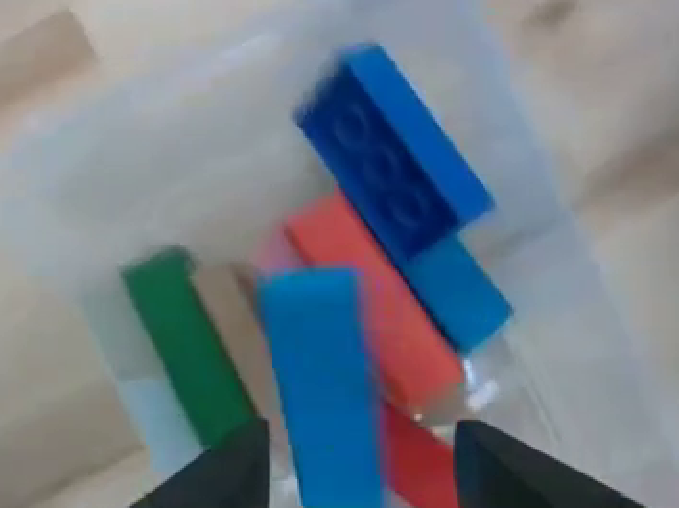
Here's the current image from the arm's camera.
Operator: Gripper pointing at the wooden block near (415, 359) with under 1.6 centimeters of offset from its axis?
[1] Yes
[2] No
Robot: [2] No
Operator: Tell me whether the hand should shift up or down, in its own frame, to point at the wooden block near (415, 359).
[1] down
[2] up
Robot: [1] down
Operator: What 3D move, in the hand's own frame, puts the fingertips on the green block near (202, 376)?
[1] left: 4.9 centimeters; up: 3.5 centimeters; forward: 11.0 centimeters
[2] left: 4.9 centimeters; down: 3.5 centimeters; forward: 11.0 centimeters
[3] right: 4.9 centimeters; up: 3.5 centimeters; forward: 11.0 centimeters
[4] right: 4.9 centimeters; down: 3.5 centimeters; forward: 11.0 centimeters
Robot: [2] left: 4.9 centimeters; down: 3.5 centimeters; forward: 11.0 centimeters
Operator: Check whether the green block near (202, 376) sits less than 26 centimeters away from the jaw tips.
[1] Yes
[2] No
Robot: [1] Yes
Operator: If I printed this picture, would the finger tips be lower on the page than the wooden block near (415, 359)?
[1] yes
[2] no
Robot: [1] yes
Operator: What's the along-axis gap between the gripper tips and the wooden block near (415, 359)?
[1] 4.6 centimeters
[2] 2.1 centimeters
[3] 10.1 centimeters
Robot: [3] 10.1 centimeters
